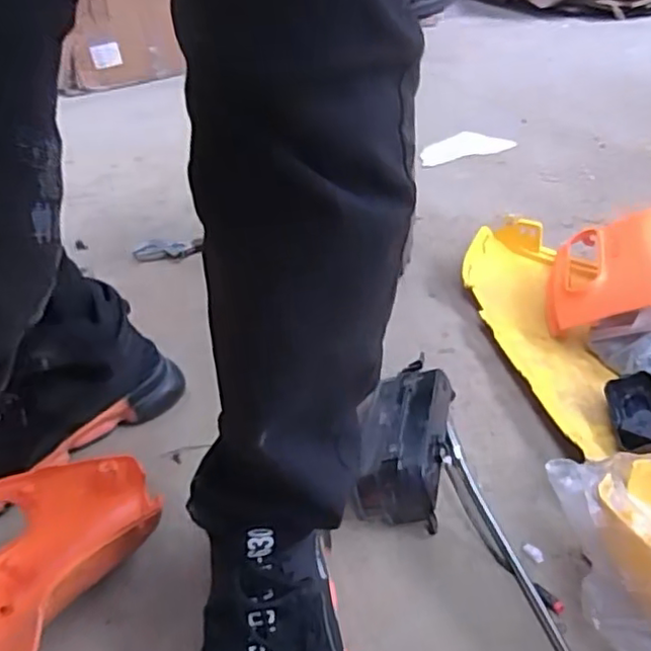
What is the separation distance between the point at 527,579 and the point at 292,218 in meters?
0.361

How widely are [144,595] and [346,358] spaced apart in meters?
0.328

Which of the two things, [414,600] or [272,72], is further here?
[414,600]

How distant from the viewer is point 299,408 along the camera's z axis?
14.22 inches

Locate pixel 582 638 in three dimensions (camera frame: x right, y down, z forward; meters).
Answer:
(0.196, 0.239, 0.442)

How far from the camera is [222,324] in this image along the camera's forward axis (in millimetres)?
380

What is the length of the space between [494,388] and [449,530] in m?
0.210

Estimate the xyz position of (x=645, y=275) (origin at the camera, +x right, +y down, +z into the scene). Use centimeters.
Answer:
(37.7, -5.8, 69.1)

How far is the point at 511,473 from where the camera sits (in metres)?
0.594

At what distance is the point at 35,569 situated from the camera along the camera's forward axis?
0.562 metres

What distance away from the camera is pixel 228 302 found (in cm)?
36.5

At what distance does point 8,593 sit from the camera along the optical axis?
0.548 m

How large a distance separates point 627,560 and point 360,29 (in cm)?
35.7

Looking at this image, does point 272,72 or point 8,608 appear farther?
point 8,608

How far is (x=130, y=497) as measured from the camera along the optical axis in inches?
23.24

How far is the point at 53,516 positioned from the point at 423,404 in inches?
13.34

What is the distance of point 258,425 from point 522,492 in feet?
1.070

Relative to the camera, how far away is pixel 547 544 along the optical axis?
522 millimetres

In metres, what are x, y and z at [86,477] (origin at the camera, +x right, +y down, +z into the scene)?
(-0.203, 0.136, 0.593)

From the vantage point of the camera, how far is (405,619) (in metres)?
0.487
